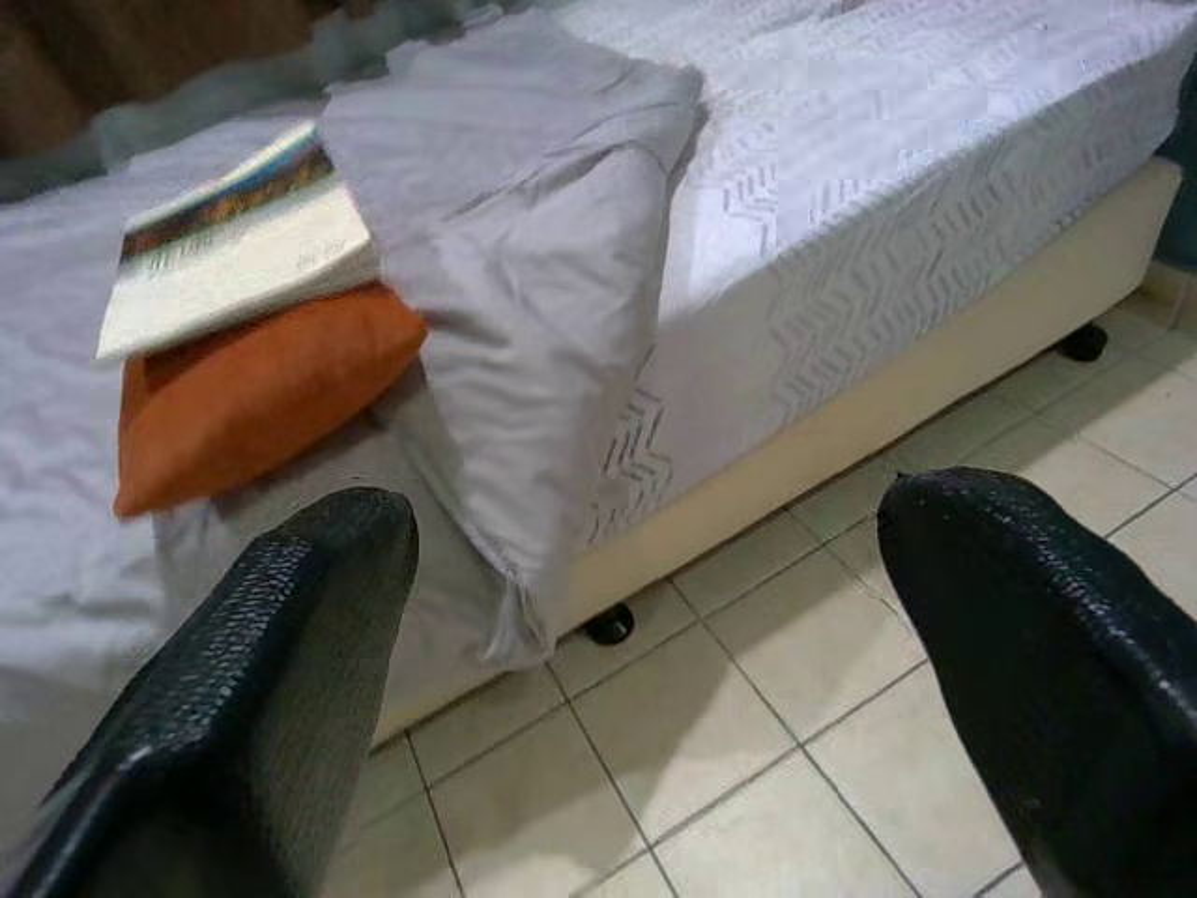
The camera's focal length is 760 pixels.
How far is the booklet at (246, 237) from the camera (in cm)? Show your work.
Physical size ≈ 20.1 cm
Edges: (112, 292), (350, 196)
Apparent size = sqrt((350 - 112)^2 + (292 - 196)^2) = 257 px
Depth = focal length * physical size / apparent size = 760 * 20.1 / 257 = 59.4 cm
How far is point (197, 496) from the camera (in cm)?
53.1
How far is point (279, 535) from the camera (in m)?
0.077
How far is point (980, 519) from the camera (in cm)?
7.8
